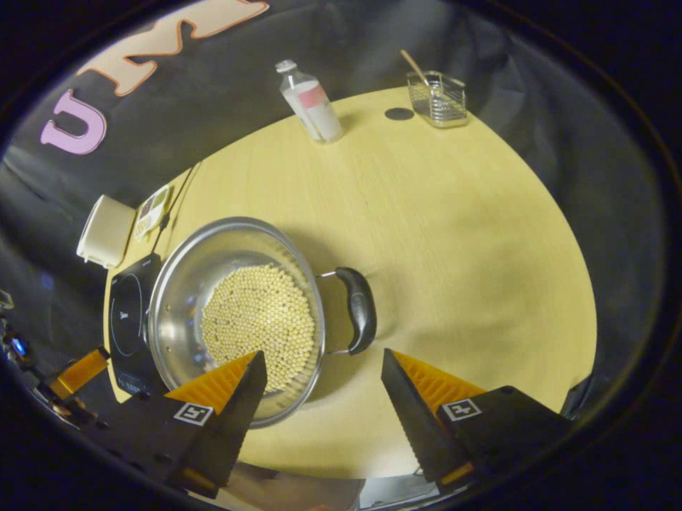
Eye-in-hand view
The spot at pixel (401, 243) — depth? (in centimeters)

25.6 cm

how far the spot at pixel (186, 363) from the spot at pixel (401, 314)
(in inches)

12.1 in

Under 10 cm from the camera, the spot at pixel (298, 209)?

nope

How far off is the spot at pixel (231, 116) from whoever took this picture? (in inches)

15.2 in

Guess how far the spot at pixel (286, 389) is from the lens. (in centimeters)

21.9 cm

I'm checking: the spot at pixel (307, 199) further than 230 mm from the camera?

yep

